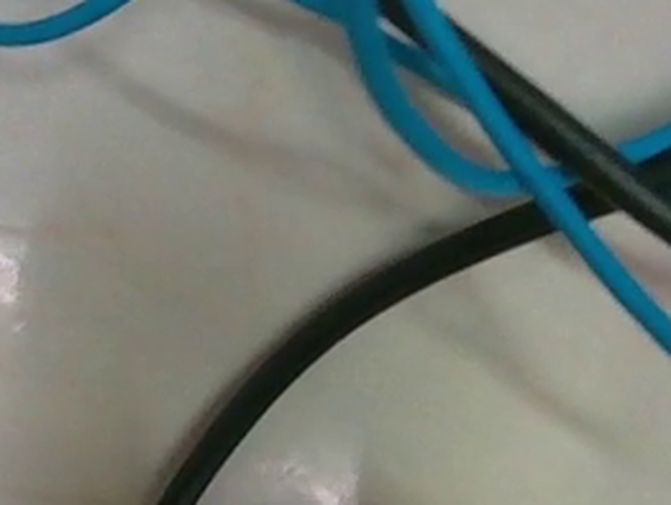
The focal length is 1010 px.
**Question:** the depth at the surface at <521, 157>?
**Answer:** 7.6 cm

**Question:** So how far away from us is the surface at <572, 375> in this picture?
**Answer:** 9.5 cm

**Question:** please estimate depth for the surface at <436, 434>
**Answer:** 9.7 cm

**Question:** What's the as-the-crow-flies distance from the surface at <572, 375> to the surface at <436, 434>?
**Answer:** 1.4 cm

